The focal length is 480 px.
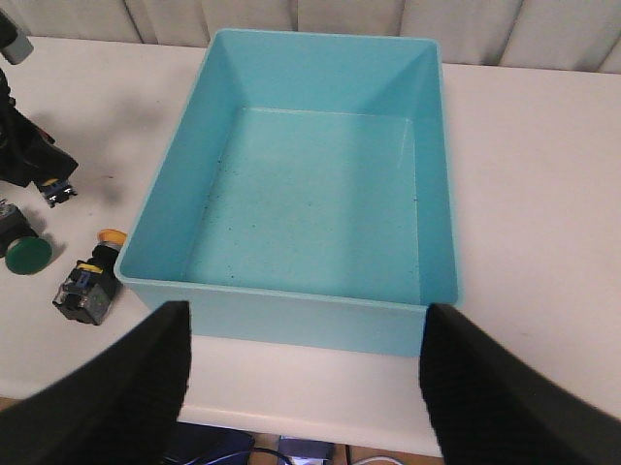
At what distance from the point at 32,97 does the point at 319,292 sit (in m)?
0.457

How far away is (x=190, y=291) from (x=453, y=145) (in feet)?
1.163

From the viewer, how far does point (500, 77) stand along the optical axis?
614 mm

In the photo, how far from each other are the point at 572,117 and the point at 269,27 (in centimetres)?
39.2

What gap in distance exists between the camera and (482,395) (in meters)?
0.083

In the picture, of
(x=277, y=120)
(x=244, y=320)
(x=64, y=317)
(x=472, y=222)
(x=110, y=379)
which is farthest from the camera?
(x=277, y=120)

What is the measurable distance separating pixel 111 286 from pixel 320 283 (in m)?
0.184

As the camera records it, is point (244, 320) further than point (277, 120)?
No

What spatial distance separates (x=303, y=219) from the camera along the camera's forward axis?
0.480 m

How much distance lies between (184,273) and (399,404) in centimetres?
21.8

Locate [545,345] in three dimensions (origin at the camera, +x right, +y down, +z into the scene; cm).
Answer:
(20.0, 10.5, 40.6)

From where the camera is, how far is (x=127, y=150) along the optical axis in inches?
21.74

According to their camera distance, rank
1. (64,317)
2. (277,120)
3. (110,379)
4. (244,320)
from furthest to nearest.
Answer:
(277,120)
(64,317)
(244,320)
(110,379)

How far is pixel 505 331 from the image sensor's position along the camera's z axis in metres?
0.412

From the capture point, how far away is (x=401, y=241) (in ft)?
1.526

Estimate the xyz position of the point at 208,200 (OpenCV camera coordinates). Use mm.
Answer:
(-103, -22, 494)

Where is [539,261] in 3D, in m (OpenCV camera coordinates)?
(0.218, 0.038, 0.454)

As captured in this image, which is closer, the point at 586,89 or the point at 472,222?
the point at 472,222

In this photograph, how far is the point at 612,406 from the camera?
37.6 centimetres

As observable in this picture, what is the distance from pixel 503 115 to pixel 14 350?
1.831 ft

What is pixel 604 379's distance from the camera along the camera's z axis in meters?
0.389

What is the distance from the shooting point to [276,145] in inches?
21.46
